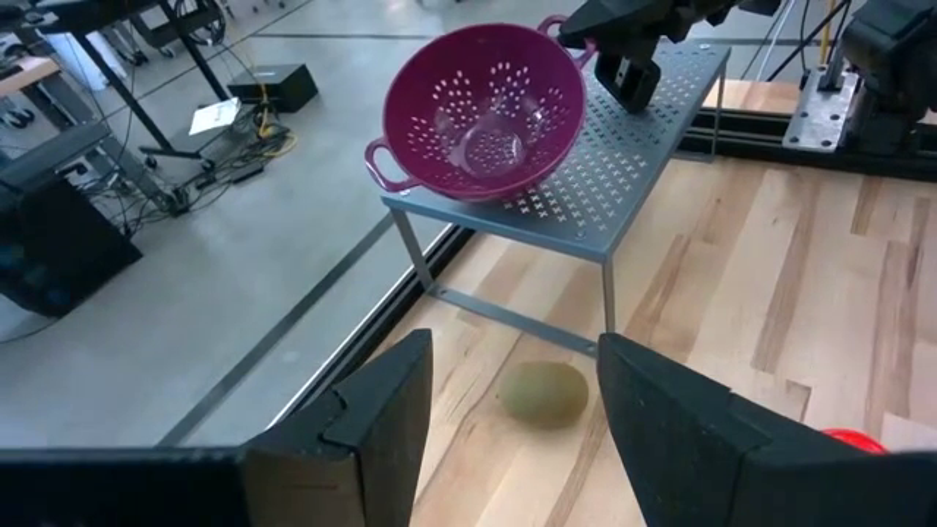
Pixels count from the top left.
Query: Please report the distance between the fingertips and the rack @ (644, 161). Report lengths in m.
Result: Approximately 0.316 m
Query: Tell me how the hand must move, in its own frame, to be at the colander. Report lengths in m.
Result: 0.001 m to the left, 0.045 m up, 0.324 m forward
